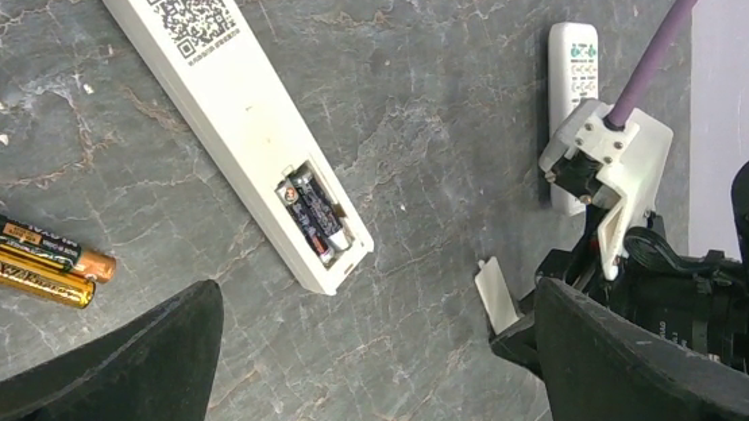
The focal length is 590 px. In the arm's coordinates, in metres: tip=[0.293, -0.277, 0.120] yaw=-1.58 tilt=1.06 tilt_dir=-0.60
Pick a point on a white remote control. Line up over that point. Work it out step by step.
White remote control: pixel (571, 61)
Spot straight below the gripper: (179, 255)
Offset right in the image ≈ 0.266 m
Offset up in the image ≈ 0.106 m
Image right, in the arm's axes = (cos(yaw), sin(yaw)) = (cos(-1.58), sin(-1.58)) = (-0.009, -1.000)
Image up, in the arm's axes = (-sin(yaw), cos(yaw)) = (1.000, -0.009)
Move = offset right · image right + offset up · image up = 0.266 · (-0.009, -1.000) + 0.106 · (1.000, -0.009) = (0.104, -0.267) m
New position = tip + move = (0.293, -0.277) + (0.104, -0.267) = (0.397, -0.544) m
Distance to move = √(0.104² + (-0.267)²) = 0.287 m
Lined up before moving (within 0.02 m)? 0.287 ≥ 0.02, so no
